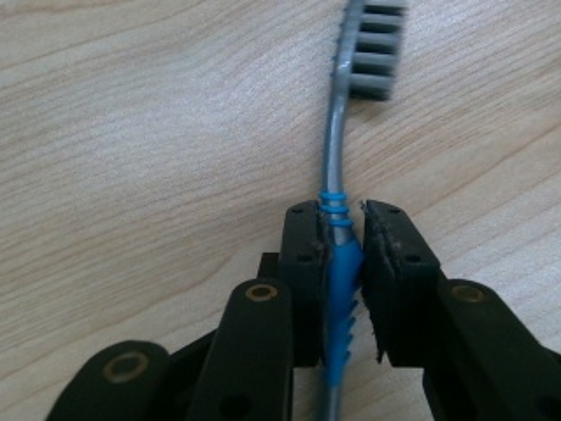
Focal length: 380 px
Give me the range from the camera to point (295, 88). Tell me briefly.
The range from the camera to point (295, 88) is 113 millimeters.
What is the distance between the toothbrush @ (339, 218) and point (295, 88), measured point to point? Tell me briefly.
The direct distance between the toothbrush @ (339, 218) and point (295, 88) works out to 45 millimeters.
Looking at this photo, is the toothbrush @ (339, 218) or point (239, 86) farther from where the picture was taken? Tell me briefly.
Depth comparison of the toothbrush @ (339, 218) and point (239, 86): the farther is point (239, 86).
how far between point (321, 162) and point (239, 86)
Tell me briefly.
The Euclidean distance from point (321, 162) to point (239, 86) measures 33 millimeters.
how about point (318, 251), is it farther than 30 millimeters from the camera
yep
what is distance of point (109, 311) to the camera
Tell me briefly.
The camera sees point (109, 311) at a depth of 115 millimeters.
